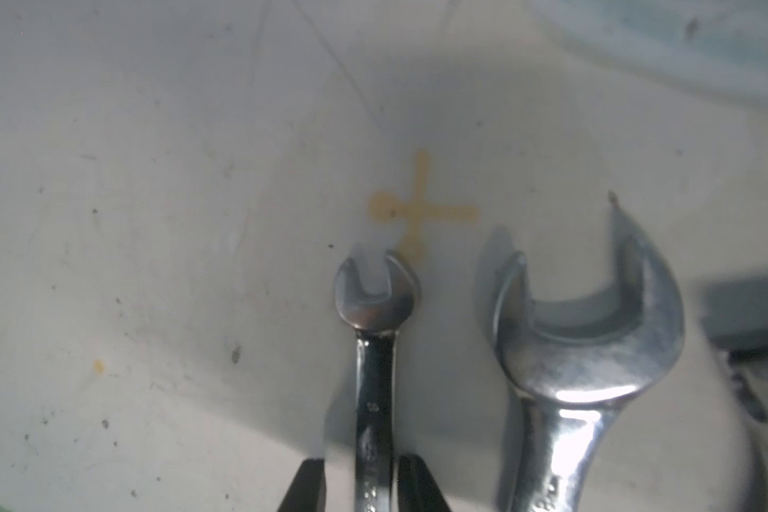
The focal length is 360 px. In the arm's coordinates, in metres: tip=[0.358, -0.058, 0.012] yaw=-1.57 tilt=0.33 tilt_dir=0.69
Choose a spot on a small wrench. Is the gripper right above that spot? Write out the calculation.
Small wrench: at (376, 361)
Going straight down, the gripper lands at: (362, 460)
Gap right in the image ≈ 0.003 m
Gap up in the image ≈ 0.027 m
Image right, in the arm's axes = (cos(yaw), sin(yaw)) = (cos(-1.57), sin(-1.57)) = (0.001, -1.000)
Image up, in the arm's axes = (-sin(yaw), cos(yaw)) = (1.000, 0.001)
Move = gap right × image right + gap up × image up = 0.003 × (0.001, -1.000) + 0.027 × (1.000, 0.001) = (0.027, -0.003) m
New position = tip + move = (0.358, -0.058) + (0.027, -0.003) = (0.385, -0.061) m
Length of the move = √(0.027² + (-0.003)²) = 0.027 m
Lined up (within 0.02 m)? 0.027 ≥ 0.02, so no
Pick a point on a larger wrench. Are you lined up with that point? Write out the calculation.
Larger wrench: at (573, 361)
Going straight down, the gripper lands at: (362, 460)
Gap right in the image ≈ 0.048 m
Gap up in the image ≈ 0.032 m
Image right, in the arm's axes = (cos(yaw), sin(yaw)) = (cos(-1.57), sin(-1.57)) = (0.001, -1.000)
Image up, in the arm's axes = (-sin(yaw), cos(yaw)) = (1.000, 0.001)
Move = gap right × image right + gap up × image up = 0.048 × (0.001, -1.000) + 0.032 × (1.000, 0.001) = (0.032, -0.048) m
New position = tip + move = (0.358, -0.058) + (0.032, -0.048) = (0.390, -0.106) m
Length of the move = √(0.032² + (-0.048)²) = 0.058 m
Lined up (within 0.02 m)? 0.058 ≥ 0.02, so no
